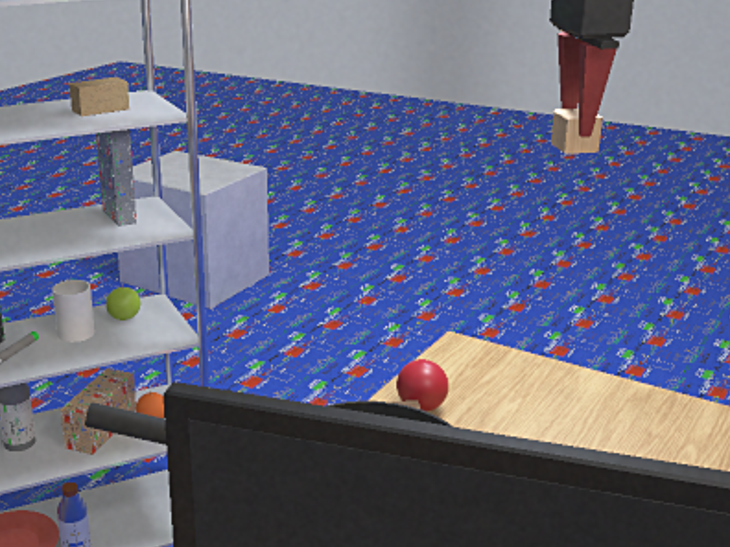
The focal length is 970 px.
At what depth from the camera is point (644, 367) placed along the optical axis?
8.809ft

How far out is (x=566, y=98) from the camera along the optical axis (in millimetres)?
886

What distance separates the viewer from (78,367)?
1.696 meters

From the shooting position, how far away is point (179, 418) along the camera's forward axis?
0.315m

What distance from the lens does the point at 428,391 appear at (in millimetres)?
1049

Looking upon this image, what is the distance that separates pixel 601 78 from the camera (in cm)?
83.9
